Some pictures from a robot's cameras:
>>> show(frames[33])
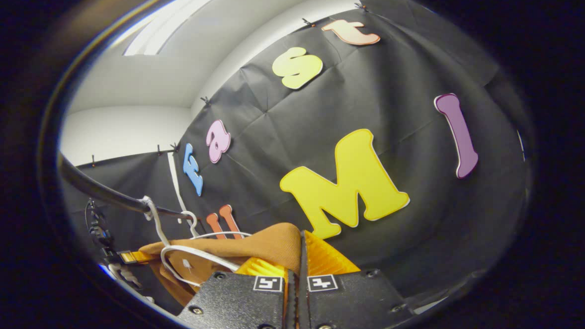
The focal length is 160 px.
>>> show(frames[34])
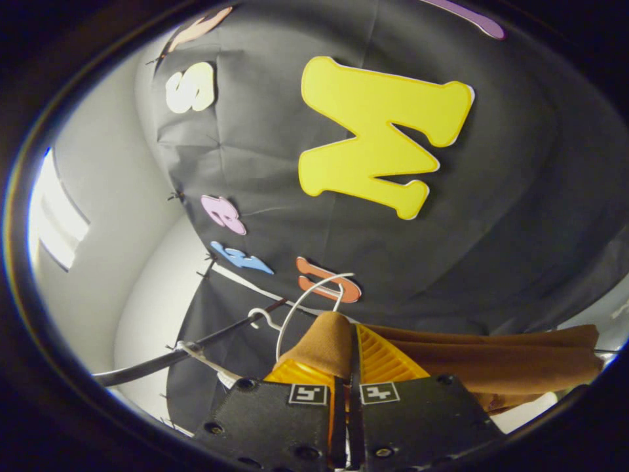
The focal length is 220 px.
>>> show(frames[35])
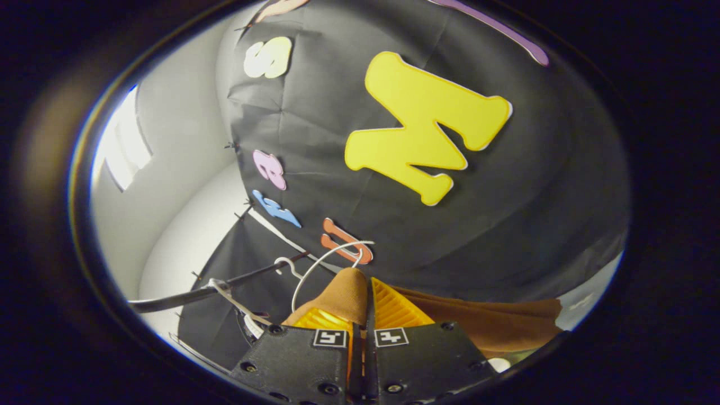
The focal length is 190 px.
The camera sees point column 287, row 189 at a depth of 0.761 metres.
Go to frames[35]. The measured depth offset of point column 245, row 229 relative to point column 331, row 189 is 0.511 metres.
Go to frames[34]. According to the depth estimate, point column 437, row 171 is 0.315 metres from the camera.
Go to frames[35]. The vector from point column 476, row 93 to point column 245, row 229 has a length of 1.444 metres.
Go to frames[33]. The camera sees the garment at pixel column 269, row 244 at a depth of 0.107 metres.
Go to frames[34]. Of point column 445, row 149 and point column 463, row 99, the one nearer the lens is point column 463, row 99.
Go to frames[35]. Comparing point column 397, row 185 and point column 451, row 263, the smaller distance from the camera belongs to point column 397, row 185.
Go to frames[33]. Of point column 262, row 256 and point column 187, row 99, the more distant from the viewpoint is point column 187, row 99.
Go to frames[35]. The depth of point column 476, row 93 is 0.211 metres.
